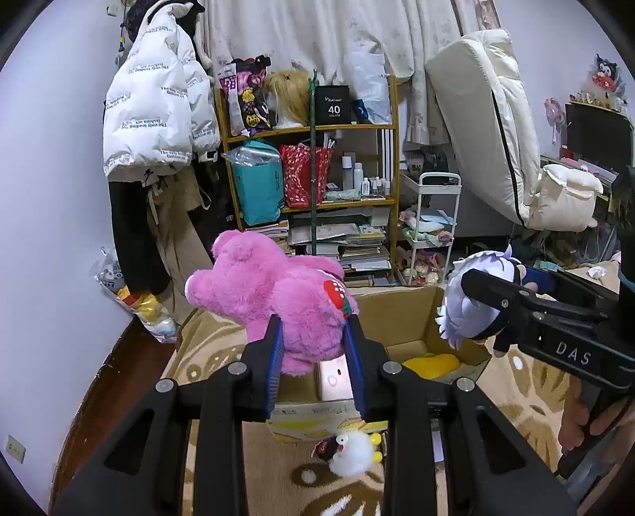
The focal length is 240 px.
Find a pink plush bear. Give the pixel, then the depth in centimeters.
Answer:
[269, 294], 12.4 centimeters

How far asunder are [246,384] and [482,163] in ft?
3.404

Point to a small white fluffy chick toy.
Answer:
(351, 453)

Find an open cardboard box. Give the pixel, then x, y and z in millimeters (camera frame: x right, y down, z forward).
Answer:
(401, 318), at (125, 86, 330)

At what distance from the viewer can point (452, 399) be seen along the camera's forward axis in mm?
62

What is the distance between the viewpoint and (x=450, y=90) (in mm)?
714

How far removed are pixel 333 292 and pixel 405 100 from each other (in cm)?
125.4

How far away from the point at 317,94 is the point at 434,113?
0.589 meters

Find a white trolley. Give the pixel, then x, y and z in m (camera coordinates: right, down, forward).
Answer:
[433, 230], at (0.480, -0.113, 0.903)

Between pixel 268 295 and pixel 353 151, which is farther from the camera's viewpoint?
pixel 353 151

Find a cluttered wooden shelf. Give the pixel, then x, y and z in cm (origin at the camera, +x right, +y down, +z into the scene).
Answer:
[313, 167], at (-0.4, -33.3, 85.0)

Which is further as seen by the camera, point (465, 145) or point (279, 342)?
point (465, 145)

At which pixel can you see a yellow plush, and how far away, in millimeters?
[433,365], 243 millimeters

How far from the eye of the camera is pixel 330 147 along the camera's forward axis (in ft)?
2.941

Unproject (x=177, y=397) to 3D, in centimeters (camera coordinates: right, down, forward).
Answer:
(-4.5, 4.5, 6.2)

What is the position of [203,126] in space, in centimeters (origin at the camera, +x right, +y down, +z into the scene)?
(-37.1, -44.5, 67.4)

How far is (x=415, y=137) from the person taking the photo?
3.261 ft

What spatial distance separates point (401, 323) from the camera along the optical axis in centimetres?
33.6

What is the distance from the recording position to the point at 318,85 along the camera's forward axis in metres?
0.762

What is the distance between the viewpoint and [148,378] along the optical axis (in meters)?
0.774

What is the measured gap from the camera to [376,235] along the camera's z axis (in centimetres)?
108.3

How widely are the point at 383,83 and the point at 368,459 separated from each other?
3.585 feet

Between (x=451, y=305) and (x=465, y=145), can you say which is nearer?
(x=451, y=305)
